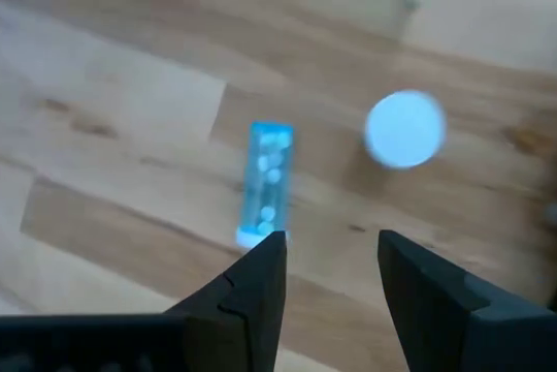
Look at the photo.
Input: How far off are the gripper fingertips from the light blue bottle at (268, 172)? Answer in millimetres. A rough figure will do. Tell me briefly.
Output: The separation between the fingertips and the light blue bottle at (268, 172) measures 84 millimeters.
